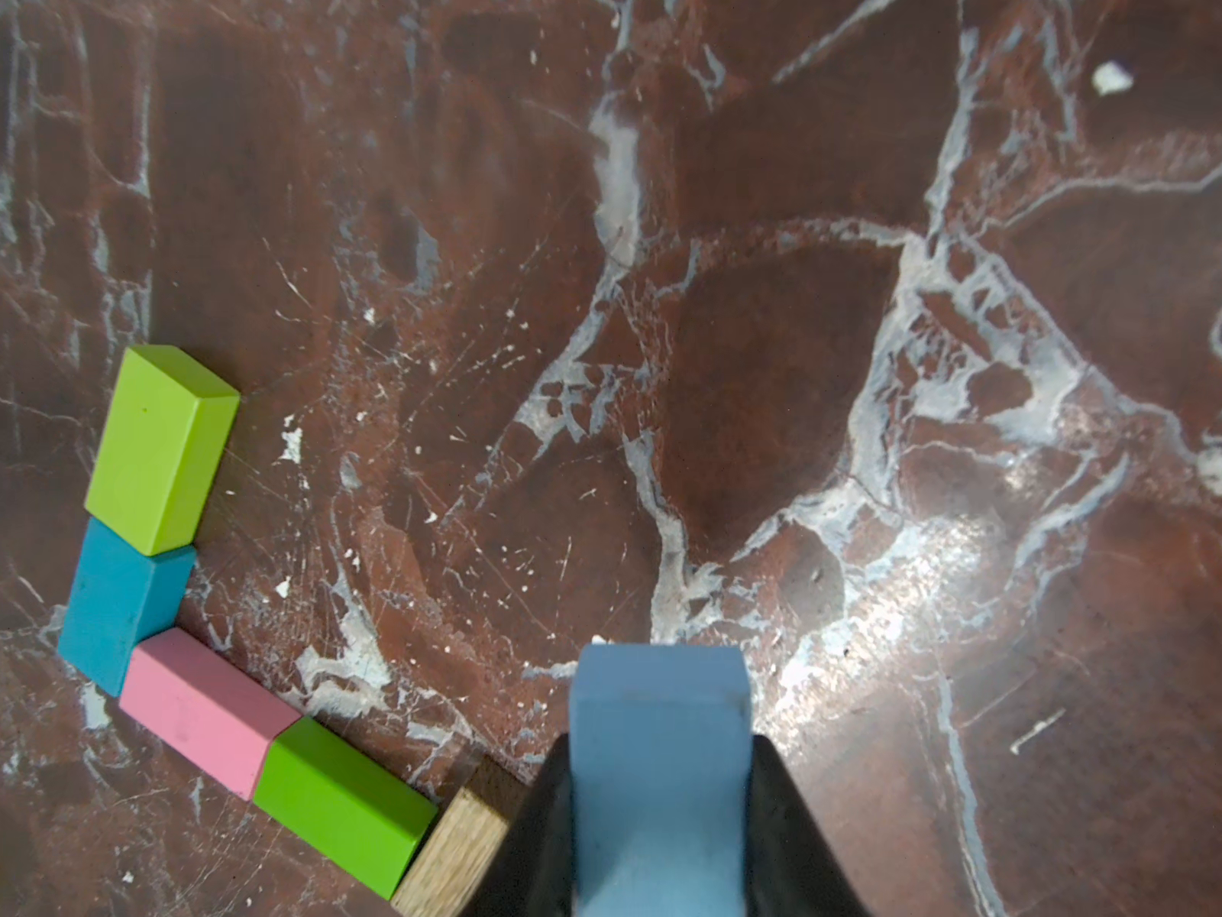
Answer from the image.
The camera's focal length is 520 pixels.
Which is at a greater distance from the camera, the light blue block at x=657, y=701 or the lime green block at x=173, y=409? The lime green block
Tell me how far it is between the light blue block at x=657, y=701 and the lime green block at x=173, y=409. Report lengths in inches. 7.2 inches
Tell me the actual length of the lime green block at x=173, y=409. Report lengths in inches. 2.5 inches
